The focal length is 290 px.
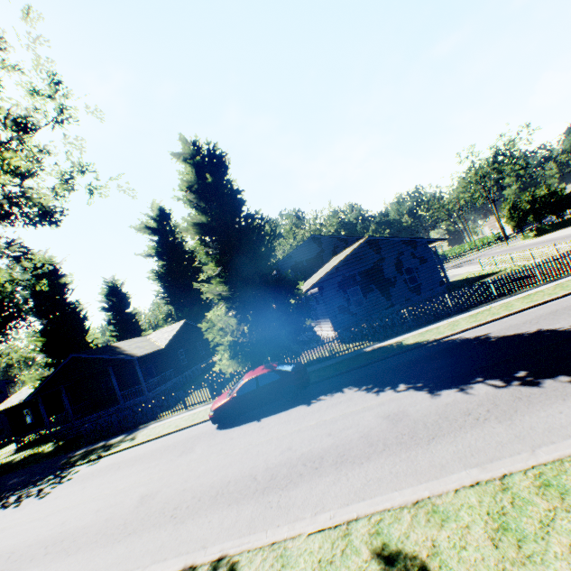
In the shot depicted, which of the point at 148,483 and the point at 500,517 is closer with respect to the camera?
the point at 500,517

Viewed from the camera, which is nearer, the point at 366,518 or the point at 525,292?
the point at 366,518

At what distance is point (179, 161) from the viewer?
61.9 feet

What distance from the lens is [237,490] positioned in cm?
756

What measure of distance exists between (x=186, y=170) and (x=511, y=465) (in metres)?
19.3

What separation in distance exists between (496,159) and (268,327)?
210 ft

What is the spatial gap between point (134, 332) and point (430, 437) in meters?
46.0

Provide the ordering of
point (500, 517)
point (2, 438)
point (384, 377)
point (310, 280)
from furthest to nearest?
point (2, 438) → point (310, 280) → point (384, 377) → point (500, 517)

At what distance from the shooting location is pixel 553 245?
20743 mm

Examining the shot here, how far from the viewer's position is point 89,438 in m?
21.4

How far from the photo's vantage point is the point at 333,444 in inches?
315

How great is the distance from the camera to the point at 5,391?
4441 cm

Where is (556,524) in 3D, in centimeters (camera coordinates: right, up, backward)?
(357, -315, -381)

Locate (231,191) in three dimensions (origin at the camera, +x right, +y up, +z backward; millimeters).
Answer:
(-3130, 5405, -16636)

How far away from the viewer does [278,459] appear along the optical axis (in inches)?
327

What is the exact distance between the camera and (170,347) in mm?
30787

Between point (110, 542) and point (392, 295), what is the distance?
20170 millimetres

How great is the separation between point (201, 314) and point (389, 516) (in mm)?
37882

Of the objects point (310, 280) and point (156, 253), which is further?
point (156, 253)

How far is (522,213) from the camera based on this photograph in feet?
146

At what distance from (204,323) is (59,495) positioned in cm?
940

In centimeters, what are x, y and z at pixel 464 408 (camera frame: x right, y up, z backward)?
(455, -313, -736)

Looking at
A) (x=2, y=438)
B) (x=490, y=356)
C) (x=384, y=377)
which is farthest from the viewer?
(x=2, y=438)
